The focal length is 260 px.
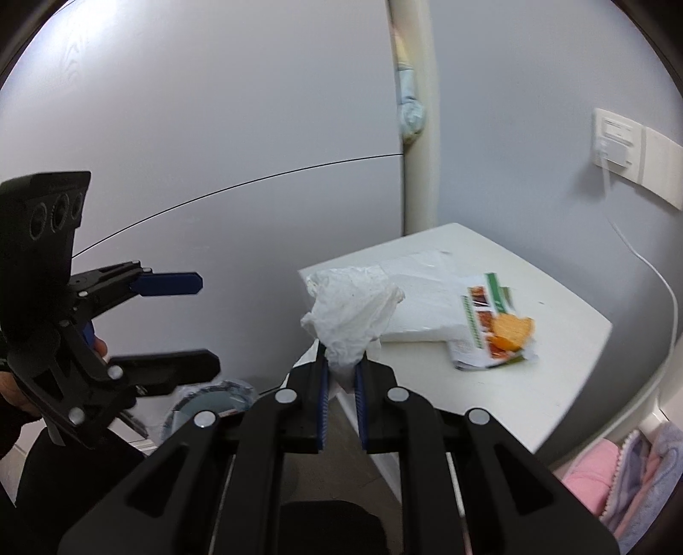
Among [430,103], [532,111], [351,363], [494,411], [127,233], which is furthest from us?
[430,103]

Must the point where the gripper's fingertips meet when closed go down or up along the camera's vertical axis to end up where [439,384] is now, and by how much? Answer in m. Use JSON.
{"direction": "down", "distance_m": 0.064}

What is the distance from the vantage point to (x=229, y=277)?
0.47 meters

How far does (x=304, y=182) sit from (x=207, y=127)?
20.3cm

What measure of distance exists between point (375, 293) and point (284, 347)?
22.00 inches

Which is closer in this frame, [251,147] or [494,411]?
[494,411]

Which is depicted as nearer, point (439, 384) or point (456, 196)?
point (439, 384)

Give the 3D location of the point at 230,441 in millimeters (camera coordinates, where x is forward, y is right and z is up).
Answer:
(63, -33, -48)

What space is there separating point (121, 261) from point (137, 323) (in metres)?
0.14

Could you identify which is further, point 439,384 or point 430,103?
point 430,103

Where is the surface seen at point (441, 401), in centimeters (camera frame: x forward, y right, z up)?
(21.2, 9.4, -11.2)

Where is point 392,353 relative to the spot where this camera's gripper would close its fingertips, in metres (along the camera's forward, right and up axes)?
(0.136, 0.054, -0.040)

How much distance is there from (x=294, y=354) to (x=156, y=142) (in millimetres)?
572

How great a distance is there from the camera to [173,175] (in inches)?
13.18

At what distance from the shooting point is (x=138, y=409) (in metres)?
0.50

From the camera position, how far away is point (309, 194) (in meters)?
0.47

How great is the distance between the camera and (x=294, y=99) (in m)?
0.36

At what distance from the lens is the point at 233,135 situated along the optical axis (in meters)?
0.35

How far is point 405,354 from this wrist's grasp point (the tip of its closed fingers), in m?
0.15

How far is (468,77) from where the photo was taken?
1.098 feet

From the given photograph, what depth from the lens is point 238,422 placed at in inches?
2.82

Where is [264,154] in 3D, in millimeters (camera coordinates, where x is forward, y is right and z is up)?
(392, -126, 210)

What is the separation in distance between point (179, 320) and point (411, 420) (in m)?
0.53

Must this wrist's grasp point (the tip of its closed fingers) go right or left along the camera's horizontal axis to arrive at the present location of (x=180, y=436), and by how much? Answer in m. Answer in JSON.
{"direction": "left", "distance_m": 0.046}

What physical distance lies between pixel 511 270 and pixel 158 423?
0.94 metres

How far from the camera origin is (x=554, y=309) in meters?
0.28

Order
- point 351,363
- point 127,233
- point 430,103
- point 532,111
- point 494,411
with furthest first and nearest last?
point 430,103, point 127,233, point 532,111, point 494,411, point 351,363
